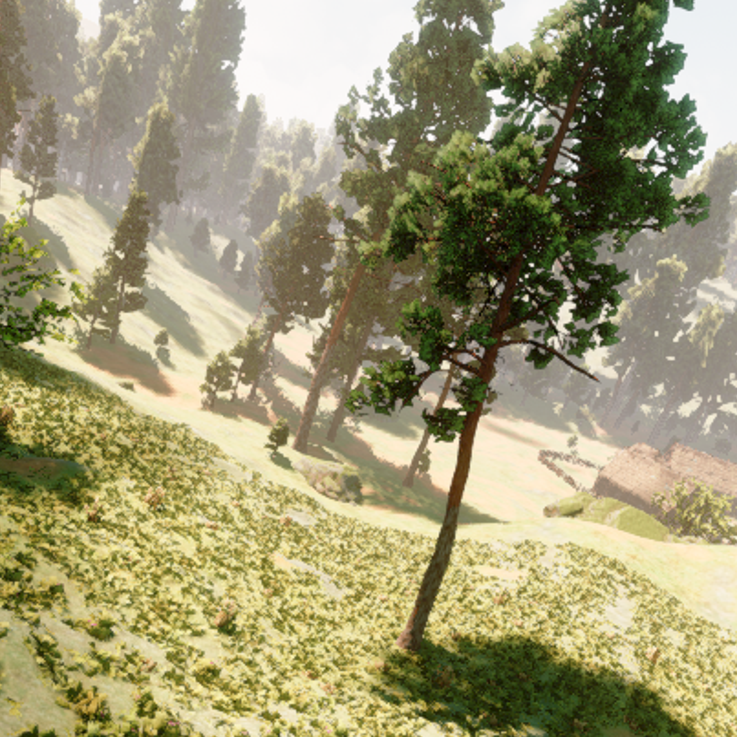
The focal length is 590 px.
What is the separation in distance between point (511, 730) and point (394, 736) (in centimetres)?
430

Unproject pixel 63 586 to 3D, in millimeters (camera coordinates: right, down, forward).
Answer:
(-6962, 4987, 12703)

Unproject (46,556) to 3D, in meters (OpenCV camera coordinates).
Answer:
(-8.03, 4.73, 13.99)

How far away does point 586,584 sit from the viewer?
104 ft

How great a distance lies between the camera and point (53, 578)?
1263 centimetres

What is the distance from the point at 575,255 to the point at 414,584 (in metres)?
17.3

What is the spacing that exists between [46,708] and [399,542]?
29027 mm

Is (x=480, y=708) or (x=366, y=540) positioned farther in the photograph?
(x=366, y=540)

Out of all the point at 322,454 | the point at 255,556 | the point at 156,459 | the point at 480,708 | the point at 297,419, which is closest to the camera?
the point at 480,708

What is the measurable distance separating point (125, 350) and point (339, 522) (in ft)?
131

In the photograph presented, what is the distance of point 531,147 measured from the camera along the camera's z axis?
56.9ft

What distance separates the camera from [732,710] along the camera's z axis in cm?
2272

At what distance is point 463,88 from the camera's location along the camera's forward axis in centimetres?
4677

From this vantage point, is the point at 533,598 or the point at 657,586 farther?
the point at 657,586

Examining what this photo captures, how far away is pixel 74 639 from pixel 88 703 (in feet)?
6.57

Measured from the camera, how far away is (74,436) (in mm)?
23800

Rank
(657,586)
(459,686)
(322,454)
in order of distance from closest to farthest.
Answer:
(459,686) → (657,586) → (322,454)

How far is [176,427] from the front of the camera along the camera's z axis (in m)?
39.7

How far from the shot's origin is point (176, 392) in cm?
6086

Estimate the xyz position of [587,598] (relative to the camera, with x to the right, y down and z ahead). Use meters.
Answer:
(11.68, 12.35, 29.90)

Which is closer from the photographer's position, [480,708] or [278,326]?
[480,708]

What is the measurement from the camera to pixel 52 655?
394 inches

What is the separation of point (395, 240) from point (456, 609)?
15.9 metres
